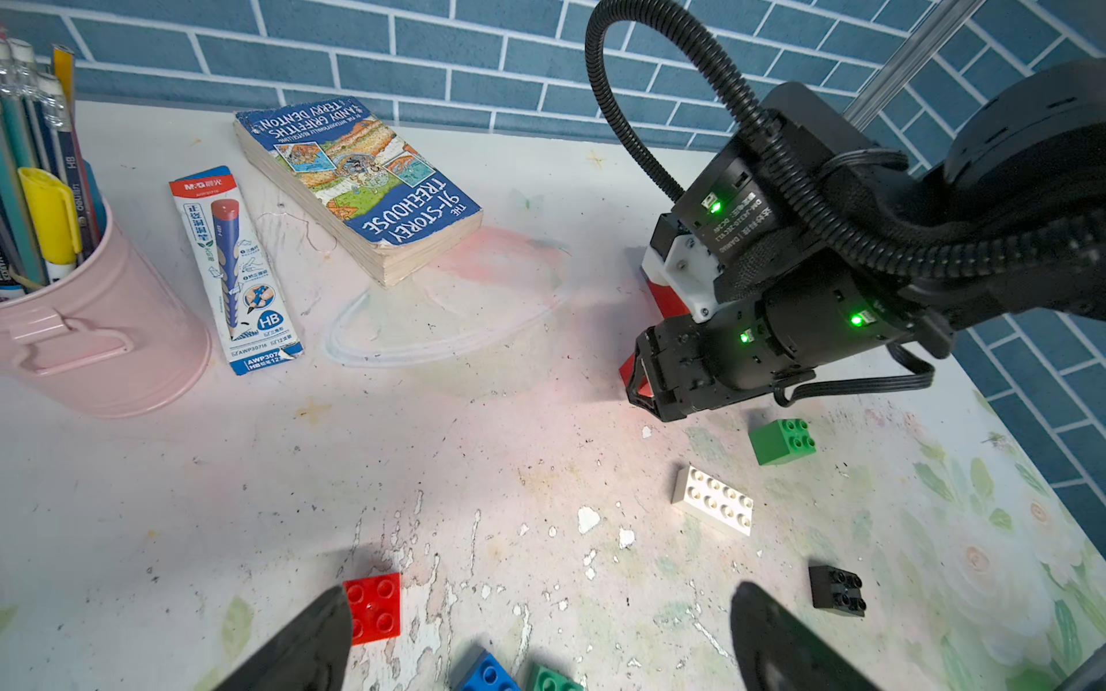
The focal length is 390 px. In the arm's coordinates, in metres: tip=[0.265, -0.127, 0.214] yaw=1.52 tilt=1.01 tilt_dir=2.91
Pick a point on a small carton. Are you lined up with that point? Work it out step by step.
Small carton: at (259, 339)
Going straight down, the gripper lands at: (456, 599)
Offset right in the picture: about -0.168 m
Offset up in the picture: about 0.164 m
Picture right, in the arm's axes = (cos(yaw), sin(yaw)) = (cos(1.52), sin(1.52)) = (0.051, 0.999)
Picture up, in the arm's axes = (-sin(yaw), cos(yaw)) = (-0.999, 0.051)
Move = offset right * picture right + offset up * picture up = -0.168 * (0.051, 0.999) + 0.164 * (-0.999, 0.051) = (-0.172, -0.159) m
New position = tip + move = (0.265, -0.127) + (-0.172, -0.159) = (0.093, -0.286) m
Length of the move = sqrt((-0.172)^2 + (-0.159)^2) = 0.234 m
Lined up (within 0.02 m)? 0.234 >= 0.02, so no
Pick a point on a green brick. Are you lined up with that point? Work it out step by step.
Green brick: at (781, 440)
Going straight down, the gripper lands at: (456, 599)
Offset right in the picture: about 0.278 m
Offset up in the picture: about 0.119 m
Picture right, in the arm's axes = (cos(yaw), sin(yaw)) = (cos(1.52), sin(1.52)) = (0.051, 0.999)
Picture up, in the arm's axes = (-sin(yaw), cos(yaw)) = (-0.999, 0.051)
Move = offset right * picture right + offset up * picture up = 0.278 * (0.051, 0.999) + 0.119 * (-0.999, 0.051) = (-0.105, 0.284) m
New position = tip + move = (0.265, -0.127) + (-0.105, 0.284) = (0.160, 0.157) m
Length of the move = sqrt((-0.105)^2 + 0.284^2) = 0.303 m
Lined up (within 0.02 m)? 0.303 >= 0.02, so no
